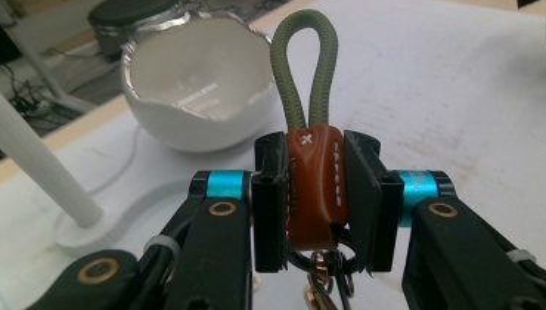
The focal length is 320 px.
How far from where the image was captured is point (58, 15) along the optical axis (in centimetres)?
154.5

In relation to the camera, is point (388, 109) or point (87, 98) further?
point (87, 98)

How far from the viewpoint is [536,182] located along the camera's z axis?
9.83 inches

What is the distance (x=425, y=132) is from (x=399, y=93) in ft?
0.23

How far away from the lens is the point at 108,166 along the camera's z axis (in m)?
0.33

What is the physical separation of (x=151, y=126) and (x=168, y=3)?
3.187ft

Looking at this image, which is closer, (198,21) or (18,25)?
(198,21)

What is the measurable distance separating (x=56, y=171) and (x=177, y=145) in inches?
3.46

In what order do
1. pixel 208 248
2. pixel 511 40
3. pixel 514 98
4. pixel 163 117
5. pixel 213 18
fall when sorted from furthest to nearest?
pixel 511 40 → pixel 514 98 → pixel 213 18 → pixel 163 117 → pixel 208 248

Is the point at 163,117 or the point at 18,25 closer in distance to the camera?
the point at 163,117

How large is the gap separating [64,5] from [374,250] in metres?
1.93

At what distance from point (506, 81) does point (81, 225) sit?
448 millimetres

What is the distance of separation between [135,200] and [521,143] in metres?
0.35

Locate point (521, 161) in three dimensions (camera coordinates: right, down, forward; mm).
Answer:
(216, 6, 267)

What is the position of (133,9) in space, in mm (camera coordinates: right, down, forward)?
(-451, -471, 1055)

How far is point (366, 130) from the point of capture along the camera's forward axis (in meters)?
0.32

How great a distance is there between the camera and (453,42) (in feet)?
1.39

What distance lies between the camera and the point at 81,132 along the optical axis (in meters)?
0.39

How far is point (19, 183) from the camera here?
336 mm

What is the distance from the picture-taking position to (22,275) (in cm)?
25.7

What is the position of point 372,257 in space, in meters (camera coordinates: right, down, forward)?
(0.025, 0.026, 0.080)

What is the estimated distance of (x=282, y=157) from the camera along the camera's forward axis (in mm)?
92

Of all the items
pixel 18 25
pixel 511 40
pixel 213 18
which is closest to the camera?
pixel 213 18
